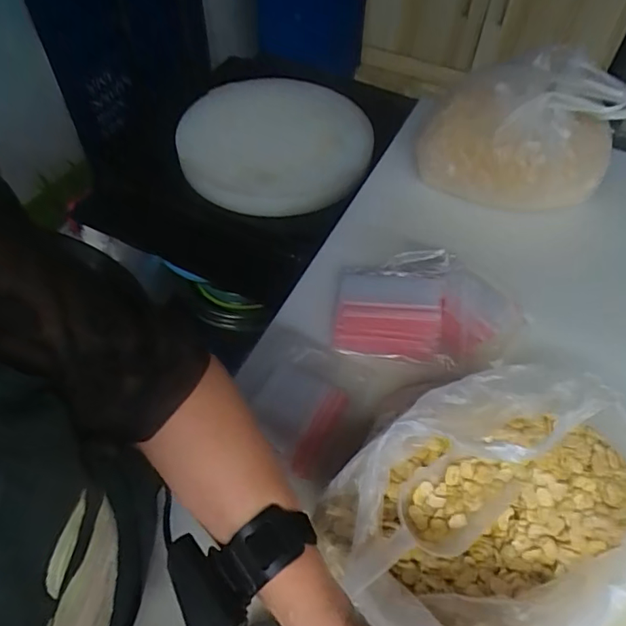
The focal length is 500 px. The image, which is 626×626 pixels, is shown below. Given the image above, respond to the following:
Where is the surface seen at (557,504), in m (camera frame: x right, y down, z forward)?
(0.252, 0.198, 0.522)

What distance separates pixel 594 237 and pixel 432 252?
1.064ft

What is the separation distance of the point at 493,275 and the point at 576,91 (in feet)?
1.01

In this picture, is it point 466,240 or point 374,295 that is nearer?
point 374,295

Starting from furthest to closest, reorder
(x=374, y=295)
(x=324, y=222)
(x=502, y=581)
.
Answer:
1. (x=324, y=222)
2. (x=374, y=295)
3. (x=502, y=581)

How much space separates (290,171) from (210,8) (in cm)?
184.6

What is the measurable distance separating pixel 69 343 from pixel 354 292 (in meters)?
0.49

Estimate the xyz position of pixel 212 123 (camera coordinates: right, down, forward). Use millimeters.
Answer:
(-237, -449, 1193)

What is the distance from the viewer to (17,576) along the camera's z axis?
0.24m

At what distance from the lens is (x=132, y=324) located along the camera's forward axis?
31.8 cm

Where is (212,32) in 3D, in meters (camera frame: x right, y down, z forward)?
(-0.492, -1.377, 2.477)

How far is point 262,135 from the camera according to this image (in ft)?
3.89

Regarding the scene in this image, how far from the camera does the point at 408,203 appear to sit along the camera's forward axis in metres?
0.91

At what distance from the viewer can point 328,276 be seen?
2.467 ft

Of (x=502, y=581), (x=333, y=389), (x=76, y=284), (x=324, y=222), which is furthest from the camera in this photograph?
(x=324, y=222)

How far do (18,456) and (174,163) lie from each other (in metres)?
0.97

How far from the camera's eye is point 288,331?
0.69 meters

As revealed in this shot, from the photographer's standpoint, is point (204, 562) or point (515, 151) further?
point (515, 151)

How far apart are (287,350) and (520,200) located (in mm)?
485

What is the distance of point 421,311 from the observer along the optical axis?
0.70 meters

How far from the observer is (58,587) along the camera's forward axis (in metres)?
0.27

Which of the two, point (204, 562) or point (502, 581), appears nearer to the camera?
point (204, 562)

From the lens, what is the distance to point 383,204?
92.8cm
